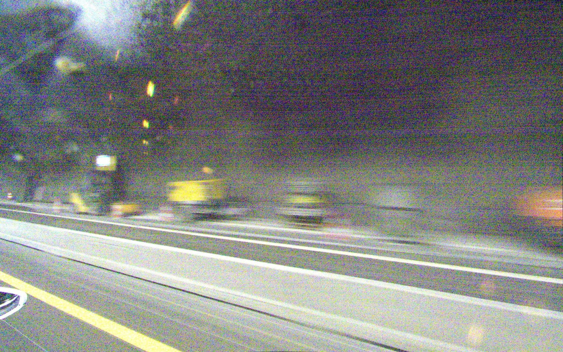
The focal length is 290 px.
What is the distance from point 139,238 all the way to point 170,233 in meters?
1.03

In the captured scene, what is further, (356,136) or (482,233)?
(356,136)

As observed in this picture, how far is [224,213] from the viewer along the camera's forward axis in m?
11.3

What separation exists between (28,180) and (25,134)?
5.61 metres

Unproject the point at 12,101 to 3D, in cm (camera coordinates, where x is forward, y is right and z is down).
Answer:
(1909, -1789, -511)

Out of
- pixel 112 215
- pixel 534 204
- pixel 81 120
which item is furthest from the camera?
pixel 81 120

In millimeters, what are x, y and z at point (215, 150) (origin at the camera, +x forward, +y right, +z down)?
(13727, -3147, -1435)

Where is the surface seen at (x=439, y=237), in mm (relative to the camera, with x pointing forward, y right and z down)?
(7869, 4317, 1467)

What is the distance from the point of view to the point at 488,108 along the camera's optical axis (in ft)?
26.2

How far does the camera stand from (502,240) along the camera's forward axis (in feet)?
24.3

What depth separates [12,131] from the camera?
23353 mm

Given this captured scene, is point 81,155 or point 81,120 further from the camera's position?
point 81,155

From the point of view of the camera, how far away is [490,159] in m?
8.26

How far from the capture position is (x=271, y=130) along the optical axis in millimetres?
11772

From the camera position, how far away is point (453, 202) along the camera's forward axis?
869cm

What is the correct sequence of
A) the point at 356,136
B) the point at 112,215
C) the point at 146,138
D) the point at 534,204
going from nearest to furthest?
1. the point at 534,204
2. the point at 356,136
3. the point at 112,215
4. the point at 146,138

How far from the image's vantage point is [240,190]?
13098 millimetres

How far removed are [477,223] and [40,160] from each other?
30.5 m

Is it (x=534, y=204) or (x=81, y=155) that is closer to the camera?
(x=534, y=204)

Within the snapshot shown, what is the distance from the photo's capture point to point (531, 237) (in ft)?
21.1

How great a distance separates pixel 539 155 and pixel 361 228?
5077 mm

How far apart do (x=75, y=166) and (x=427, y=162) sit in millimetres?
23347

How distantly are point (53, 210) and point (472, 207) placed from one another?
19.5m
